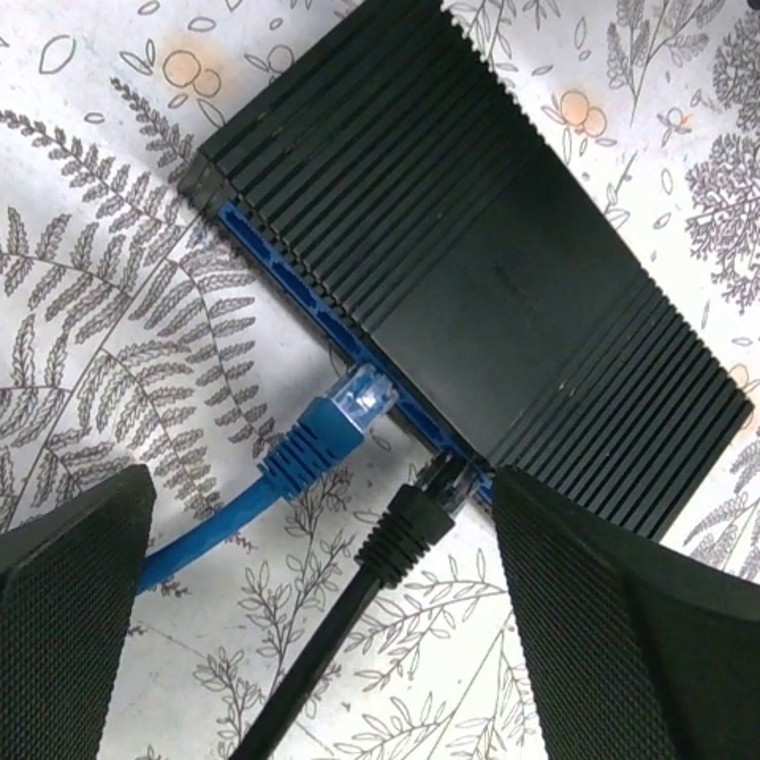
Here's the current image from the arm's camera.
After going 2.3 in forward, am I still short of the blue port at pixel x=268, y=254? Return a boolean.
False
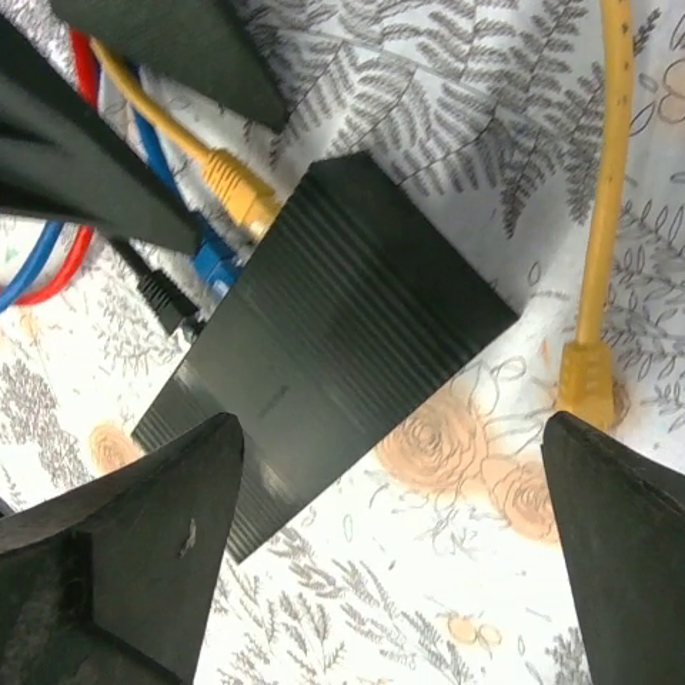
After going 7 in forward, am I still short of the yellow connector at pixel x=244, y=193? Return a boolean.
False
